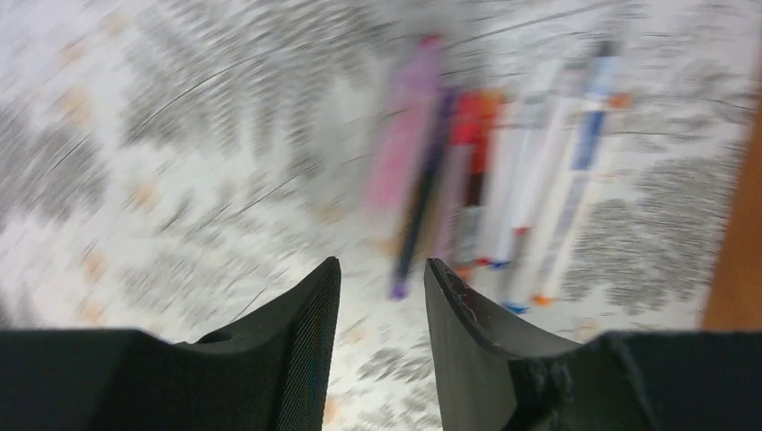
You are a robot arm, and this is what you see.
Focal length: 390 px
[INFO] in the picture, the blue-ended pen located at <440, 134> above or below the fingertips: above
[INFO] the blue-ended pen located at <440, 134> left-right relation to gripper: right
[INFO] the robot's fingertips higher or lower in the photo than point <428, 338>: higher
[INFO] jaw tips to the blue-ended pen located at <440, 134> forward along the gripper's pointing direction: 7cm
